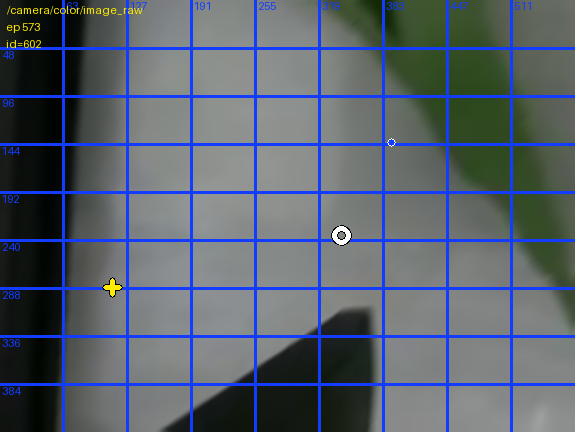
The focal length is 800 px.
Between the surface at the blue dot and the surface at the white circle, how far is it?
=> 22 mm.
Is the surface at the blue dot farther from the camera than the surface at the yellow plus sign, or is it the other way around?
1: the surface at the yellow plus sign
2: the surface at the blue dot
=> 1
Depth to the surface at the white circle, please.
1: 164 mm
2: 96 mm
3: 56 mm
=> 1
